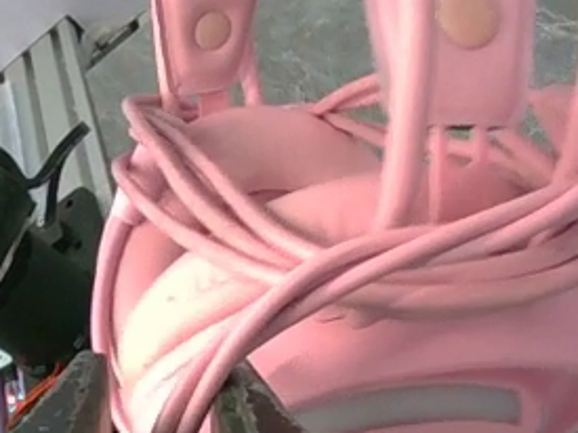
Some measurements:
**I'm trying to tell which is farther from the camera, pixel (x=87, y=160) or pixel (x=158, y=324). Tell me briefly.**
Pixel (x=87, y=160) is farther.

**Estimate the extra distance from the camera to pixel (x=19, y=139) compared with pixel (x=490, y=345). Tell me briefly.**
Around 0.495 m, I think.

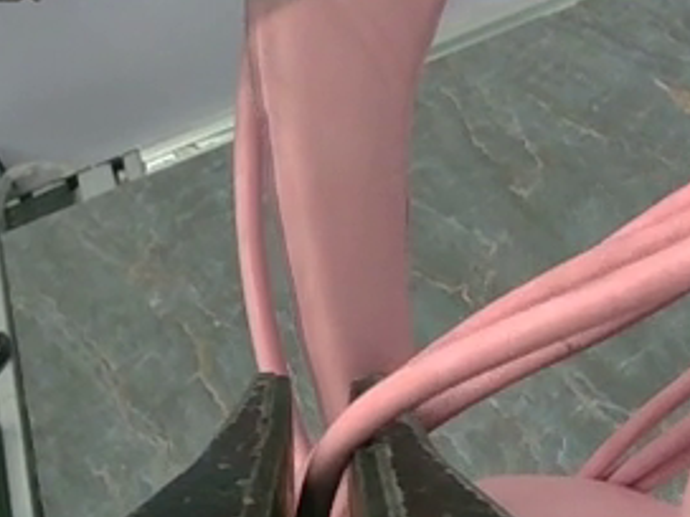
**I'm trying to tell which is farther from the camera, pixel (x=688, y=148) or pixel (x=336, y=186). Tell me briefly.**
Pixel (x=688, y=148) is farther.

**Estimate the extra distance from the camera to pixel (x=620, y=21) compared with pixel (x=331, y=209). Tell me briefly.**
Around 0.434 m, I think.

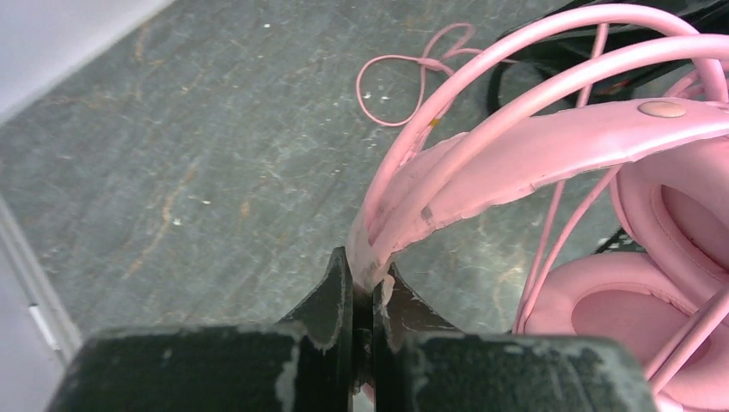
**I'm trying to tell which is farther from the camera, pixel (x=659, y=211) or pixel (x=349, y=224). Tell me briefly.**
Pixel (x=349, y=224) is farther.

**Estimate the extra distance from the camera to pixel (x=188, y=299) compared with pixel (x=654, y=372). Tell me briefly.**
Around 0.307 m, I think.

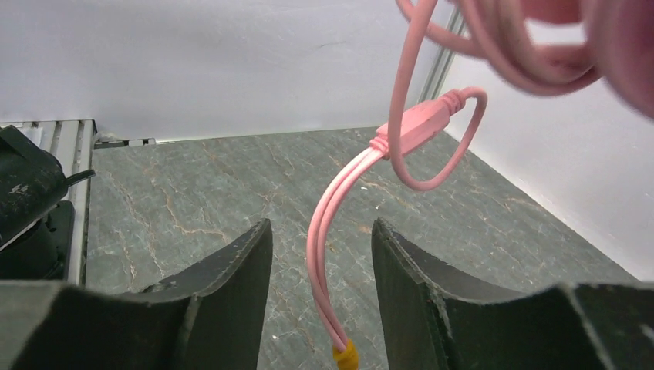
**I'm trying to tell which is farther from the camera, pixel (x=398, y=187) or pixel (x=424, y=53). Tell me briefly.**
Pixel (x=424, y=53) is farther.

